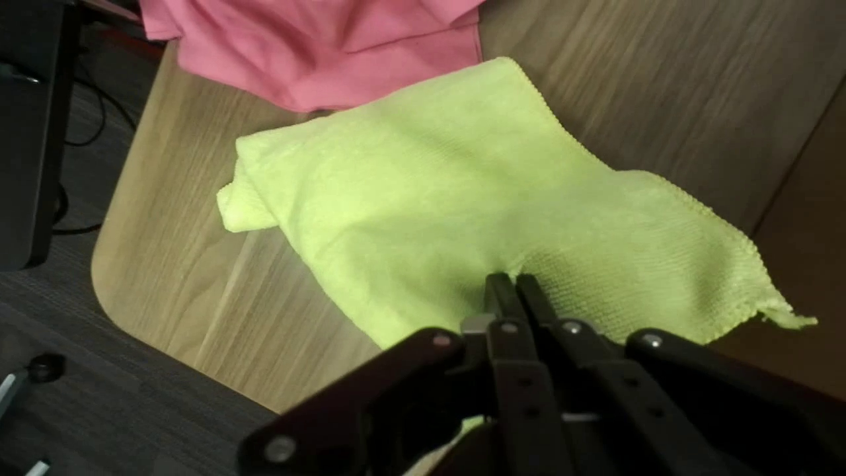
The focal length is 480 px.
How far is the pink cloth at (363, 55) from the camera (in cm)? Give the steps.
Actual span ≈ 17.9 cm
Opposite edges: (178, 55), (480, 55)
Apparent span = 480 - 178 = 302 px
Distance from the camera = focal length * actual span / apparent span = 480 * 17.9 / 302 = 28.5 cm
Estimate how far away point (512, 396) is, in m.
0.092
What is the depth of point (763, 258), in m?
0.279
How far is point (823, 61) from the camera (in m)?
0.280
